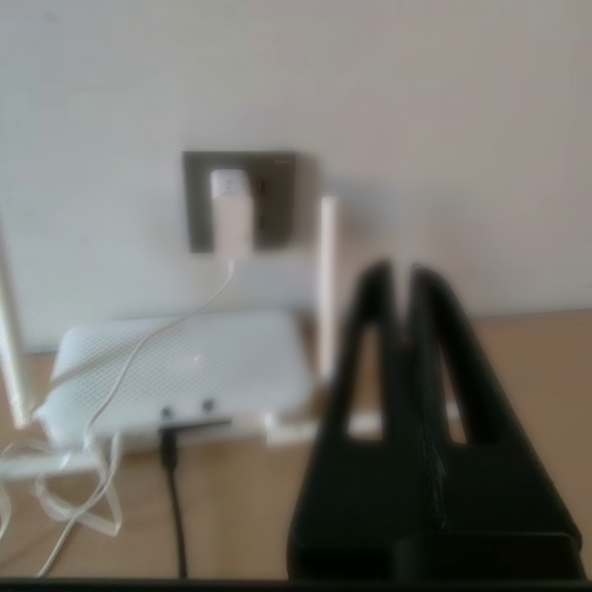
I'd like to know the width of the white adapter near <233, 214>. 3.4 centimetres
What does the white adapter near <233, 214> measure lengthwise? 7.5 centimetres
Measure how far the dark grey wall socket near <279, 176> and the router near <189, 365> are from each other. 17.8 centimetres
